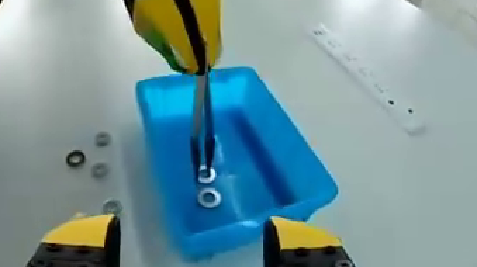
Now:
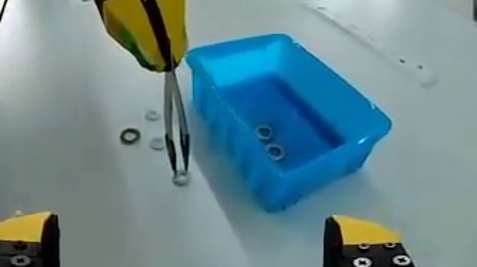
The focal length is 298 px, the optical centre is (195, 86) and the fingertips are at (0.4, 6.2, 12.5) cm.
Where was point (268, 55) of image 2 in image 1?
[231, 89]
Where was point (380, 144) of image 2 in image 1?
[325, 209]
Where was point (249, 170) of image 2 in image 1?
[175, 214]
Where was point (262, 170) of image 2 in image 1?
[187, 217]
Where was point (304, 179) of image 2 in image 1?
[235, 233]
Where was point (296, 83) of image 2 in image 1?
[256, 123]
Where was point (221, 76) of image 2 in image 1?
[164, 108]
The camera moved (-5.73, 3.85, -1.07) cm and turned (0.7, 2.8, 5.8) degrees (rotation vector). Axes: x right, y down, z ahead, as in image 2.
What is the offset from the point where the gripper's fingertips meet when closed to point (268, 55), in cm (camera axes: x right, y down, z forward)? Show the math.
In image 1: (231, 89)
Lens distortion: small
With the camera's turn undone = (231, 89) rotated by (-0.7, -2.8, -5.8) degrees = (217, 90)
Parallax in x = 217 - 268 = -51 px
Pixels from centre = 217 - 195 = 22 px
Depth = (focal length * move right - pixels from centre * move ahead) / parallax = (298 * (-5.73) - 22 * (-1.07)) / (-51) = (-1707.54 - (-23.54)) / (-51) = -1684 / (-51) = 33.0 cm
Right of the camera ~ 8.3 cm
Down from the camera ~ -3.5 cm
Offset = (right, down, depth) - fingertips = (8.3, -3.5, 33.0) - (0.4, 6.2, 12.5) = (7.9, -9.7, 20.5) cm
Would the fingertips close on that exact spot? no
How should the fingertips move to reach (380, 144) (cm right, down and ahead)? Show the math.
In image 1: (325, 209)
Lens distortion: too large to triangulate
Depth by eye ~ 25.3 cm
Right of the camera ~ 18.6 cm
Down from the camera ~ 5.8 cm
Offset = (right, down, depth) - fingertips = (18.6, 5.8, 25.3) - (0.4, 6.2, 12.5) = (18.2, -0.4, 12.8) cm
Would the fingertips close on that exact spot? no
